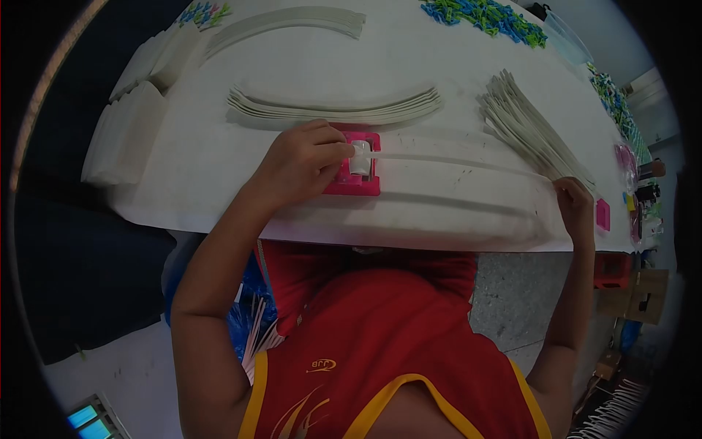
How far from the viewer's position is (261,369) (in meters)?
0.20

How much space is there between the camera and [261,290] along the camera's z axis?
632 mm

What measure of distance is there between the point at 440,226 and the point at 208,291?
0.37 metres

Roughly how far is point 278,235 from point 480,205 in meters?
0.37

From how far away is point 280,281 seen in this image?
46.2 centimetres

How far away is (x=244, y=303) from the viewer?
0.85 meters

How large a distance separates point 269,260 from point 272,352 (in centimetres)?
26.4

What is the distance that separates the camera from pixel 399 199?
355mm

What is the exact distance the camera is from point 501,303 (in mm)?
1028

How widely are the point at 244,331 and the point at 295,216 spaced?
777mm

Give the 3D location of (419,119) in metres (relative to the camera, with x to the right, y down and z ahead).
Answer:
(0.128, -0.187, 0.365)

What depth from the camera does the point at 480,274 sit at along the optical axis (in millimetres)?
1053

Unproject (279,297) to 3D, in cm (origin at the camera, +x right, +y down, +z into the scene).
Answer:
(-15.9, 17.0, 46.7)

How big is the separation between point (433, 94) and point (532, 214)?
1.057ft

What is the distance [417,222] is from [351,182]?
0.13 meters

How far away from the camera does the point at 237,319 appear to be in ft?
2.65

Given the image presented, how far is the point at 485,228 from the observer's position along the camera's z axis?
0.36m

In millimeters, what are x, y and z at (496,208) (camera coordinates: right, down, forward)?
(281, -25, 362)
